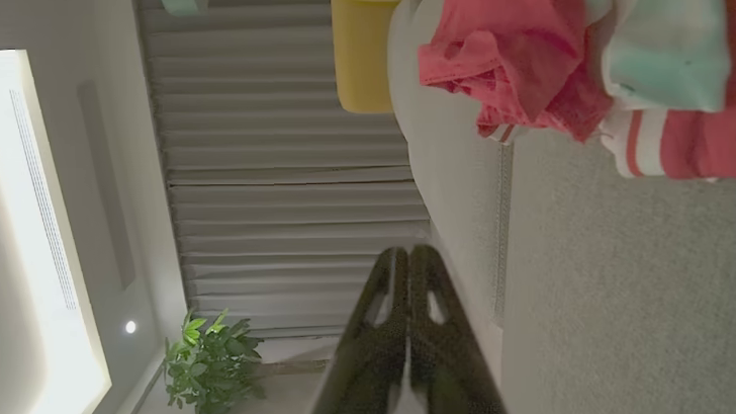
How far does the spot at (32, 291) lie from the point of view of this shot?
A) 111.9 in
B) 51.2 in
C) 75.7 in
A) 111.9 in
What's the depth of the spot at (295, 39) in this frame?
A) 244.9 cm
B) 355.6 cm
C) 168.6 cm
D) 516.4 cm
B) 355.6 cm
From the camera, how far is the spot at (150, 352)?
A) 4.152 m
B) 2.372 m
A) 4.152 m
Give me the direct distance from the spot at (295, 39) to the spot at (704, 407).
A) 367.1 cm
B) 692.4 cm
A) 367.1 cm
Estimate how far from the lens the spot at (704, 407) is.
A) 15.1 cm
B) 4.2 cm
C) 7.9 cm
A) 15.1 cm
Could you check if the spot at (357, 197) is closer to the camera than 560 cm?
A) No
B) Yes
B) Yes
